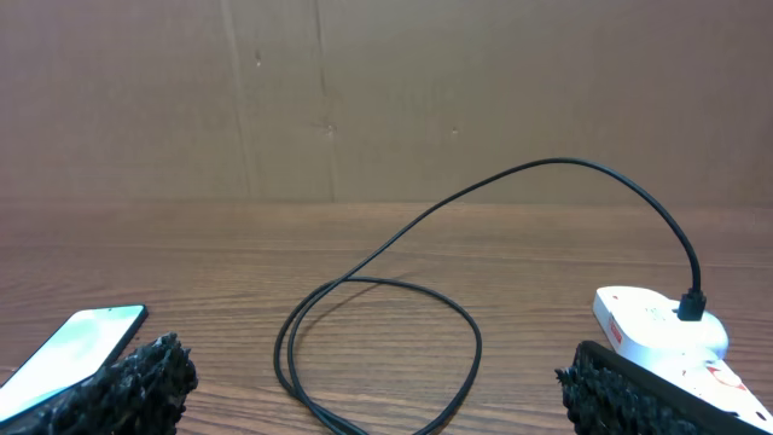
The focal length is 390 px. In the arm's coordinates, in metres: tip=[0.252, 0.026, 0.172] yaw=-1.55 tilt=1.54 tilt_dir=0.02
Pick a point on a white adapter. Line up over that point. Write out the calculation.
White adapter: pixel (678, 348)
Spot straight below the gripper: below the image
Offset right in the image ~ 0.198 m
Offset up in the image ~ 0.132 m
Image right, in the arm's axes = (cos(yaw), sin(yaw)) = (cos(-1.55), sin(-1.55)) = (0.021, -1.000)
Image up, in the arm's axes = (-sin(yaw), cos(yaw)) = (1.000, 0.021)
Move = offset right * image right + offset up * image up = 0.198 * (0.021, -1.000) + 0.132 * (1.000, 0.021) = (0.136, -0.195) m
Goal = tip + move = (0.252, 0.026) + (0.136, -0.195) = (0.388, -0.169) m
Length of the move = sqrt(0.136**2 + (-0.195)**2) = 0.238 m
Lined up before the move (within 0.02 m)? 0.238 >= 0.02, so no
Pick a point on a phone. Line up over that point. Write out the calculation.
Phone: pixel (85, 346)
Spot straight below the gripper: below the image
Offset right in the image ~ -0.284 m
Offset up in the image ~ 0.196 m
Image right, in the arm's axes = (cos(yaw), sin(yaw)) = (cos(-1.55), sin(-1.55)) = (0.021, -1.000)
Image up, in the arm's axes = (-sin(yaw), cos(yaw)) = (1.000, 0.021)
Move = offset right * image right + offset up * image up = -0.284 * (0.021, -1.000) + 0.196 * (1.000, 0.021) = (0.190, 0.288) m
Goal = tip + move = (0.252, 0.026) + (0.190, 0.288) = (0.442, 0.314) m
Length of the move = sqrt(0.190**2 + 0.288**2) = 0.345 m
Lined up before the move (within 0.02 m)? 0.345 >= 0.02, so no
